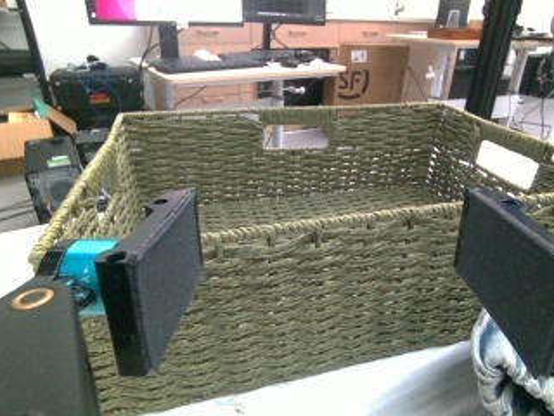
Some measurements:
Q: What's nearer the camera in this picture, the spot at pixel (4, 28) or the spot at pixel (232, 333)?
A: the spot at pixel (232, 333)
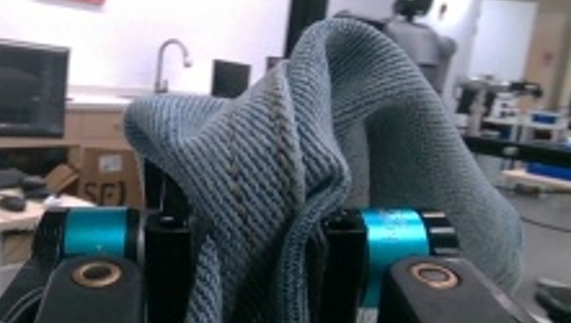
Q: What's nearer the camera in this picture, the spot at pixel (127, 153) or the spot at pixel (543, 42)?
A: the spot at pixel (127, 153)
